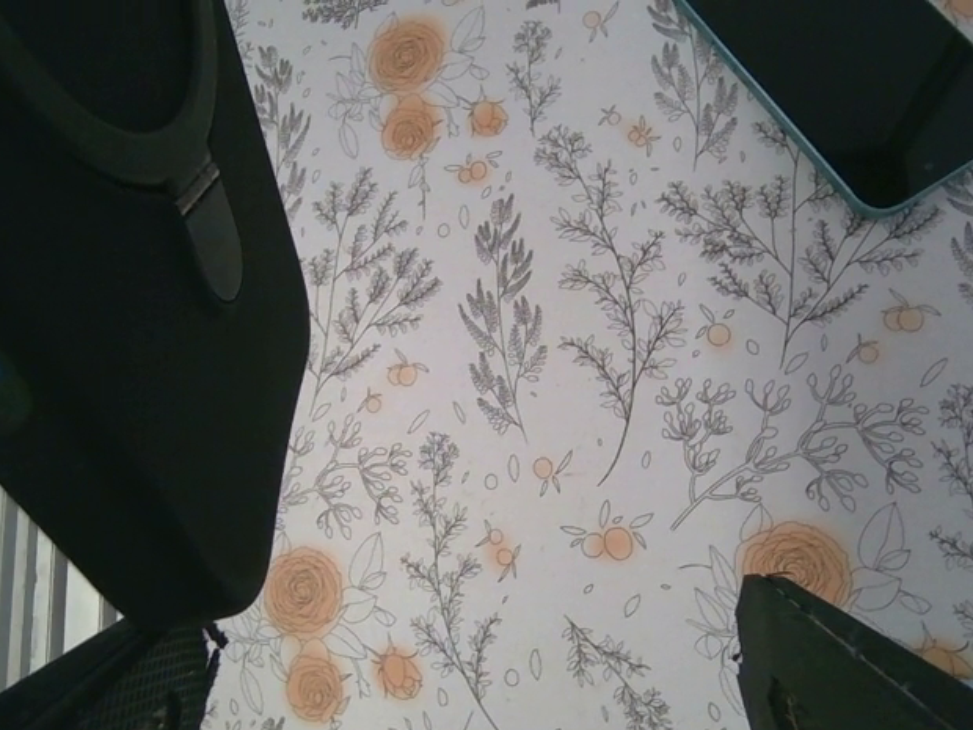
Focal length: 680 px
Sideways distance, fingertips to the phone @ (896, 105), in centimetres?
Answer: Approximately 16.0 cm to the right.
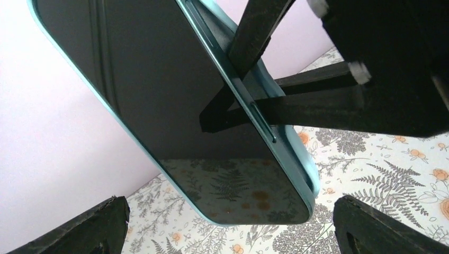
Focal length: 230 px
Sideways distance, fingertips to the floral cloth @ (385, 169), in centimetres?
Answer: Approximately 25.5 cm to the right.
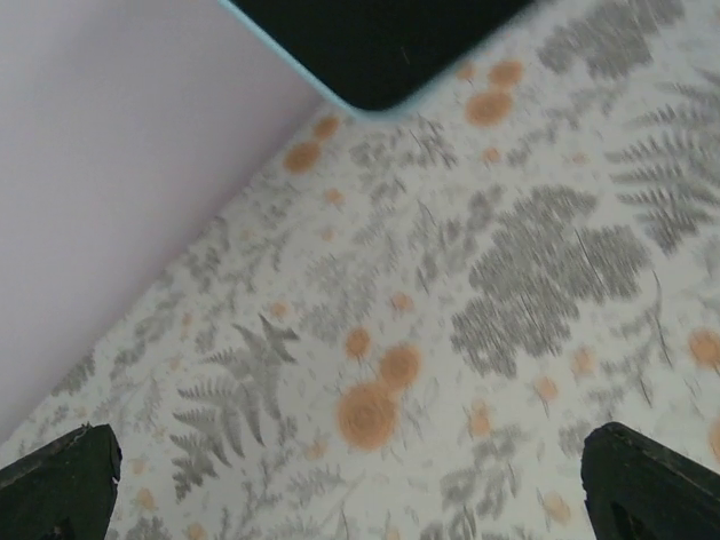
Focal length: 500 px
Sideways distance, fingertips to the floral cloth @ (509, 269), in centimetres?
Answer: Approximately 11.8 cm to the right.
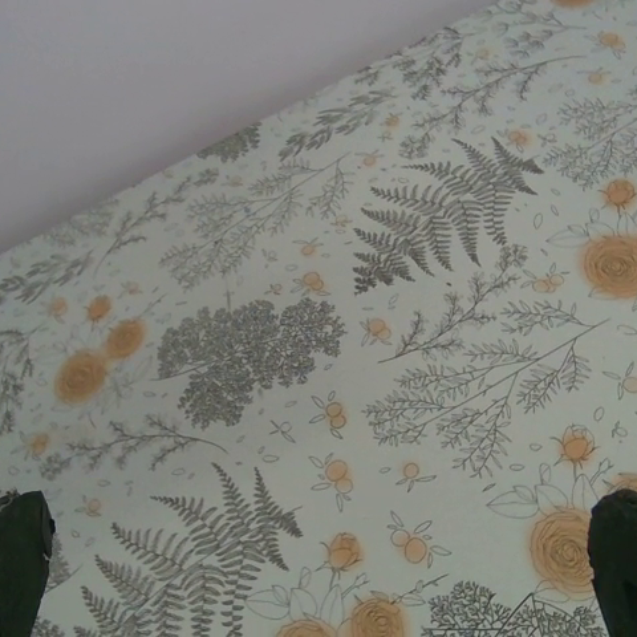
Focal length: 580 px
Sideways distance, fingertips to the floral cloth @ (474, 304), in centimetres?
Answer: Approximately 10.0 cm to the right.
